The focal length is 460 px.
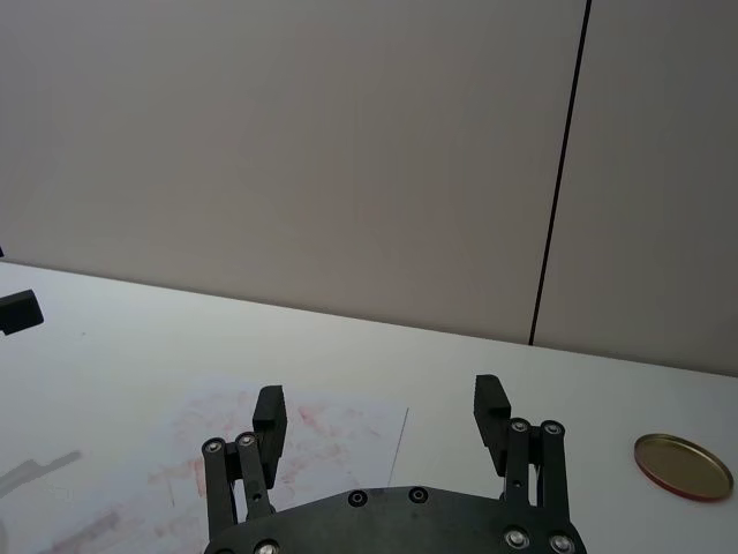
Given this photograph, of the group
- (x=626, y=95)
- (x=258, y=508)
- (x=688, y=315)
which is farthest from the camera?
(x=688, y=315)

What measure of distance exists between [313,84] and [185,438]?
370 mm

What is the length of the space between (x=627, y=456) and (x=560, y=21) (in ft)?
1.249

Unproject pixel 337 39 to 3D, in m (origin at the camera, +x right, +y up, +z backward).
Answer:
(-0.030, 0.243, -0.462)

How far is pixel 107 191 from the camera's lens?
61.0 centimetres

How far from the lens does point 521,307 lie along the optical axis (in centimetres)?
51.3

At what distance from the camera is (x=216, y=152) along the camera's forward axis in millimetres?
547

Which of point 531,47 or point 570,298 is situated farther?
point 570,298

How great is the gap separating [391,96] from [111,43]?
344mm

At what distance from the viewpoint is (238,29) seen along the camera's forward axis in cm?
48.5

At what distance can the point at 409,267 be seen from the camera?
1.746 feet

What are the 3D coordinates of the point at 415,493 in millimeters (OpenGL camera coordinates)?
(11, -49, -103)

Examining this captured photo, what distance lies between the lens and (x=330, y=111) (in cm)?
49.1

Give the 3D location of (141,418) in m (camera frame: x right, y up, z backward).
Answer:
(-0.198, -0.124, -0.396)

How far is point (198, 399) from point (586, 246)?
414 millimetres

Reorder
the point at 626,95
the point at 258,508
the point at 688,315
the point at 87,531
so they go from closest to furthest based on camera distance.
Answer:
the point at 258,508, the point at 87,531, the point at 626,95, the point at 688,315

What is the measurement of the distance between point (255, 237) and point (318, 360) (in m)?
0.189

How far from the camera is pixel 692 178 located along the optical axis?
1.378 ft

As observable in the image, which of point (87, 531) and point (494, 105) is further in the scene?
point (494, 105)

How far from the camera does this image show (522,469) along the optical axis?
0.410ft

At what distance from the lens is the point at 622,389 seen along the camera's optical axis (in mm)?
447

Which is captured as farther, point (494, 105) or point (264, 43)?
point (264, 43)

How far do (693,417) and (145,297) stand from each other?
0.639 m
